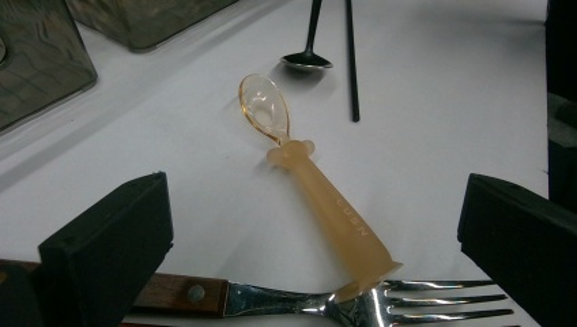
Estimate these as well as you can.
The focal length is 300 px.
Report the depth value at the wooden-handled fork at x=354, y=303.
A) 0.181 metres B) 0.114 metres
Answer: B)
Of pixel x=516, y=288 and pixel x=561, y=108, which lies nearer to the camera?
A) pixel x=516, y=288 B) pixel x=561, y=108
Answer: A)
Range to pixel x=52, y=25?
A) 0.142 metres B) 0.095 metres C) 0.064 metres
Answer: A)
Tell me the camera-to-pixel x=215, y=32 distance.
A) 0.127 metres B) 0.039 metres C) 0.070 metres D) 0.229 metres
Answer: D)
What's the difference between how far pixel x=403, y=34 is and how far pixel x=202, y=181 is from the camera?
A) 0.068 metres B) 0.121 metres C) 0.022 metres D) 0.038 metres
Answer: B)
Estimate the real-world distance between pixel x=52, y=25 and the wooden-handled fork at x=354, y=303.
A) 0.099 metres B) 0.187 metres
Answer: B)
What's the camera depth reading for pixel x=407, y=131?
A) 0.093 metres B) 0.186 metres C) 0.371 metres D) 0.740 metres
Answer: B)
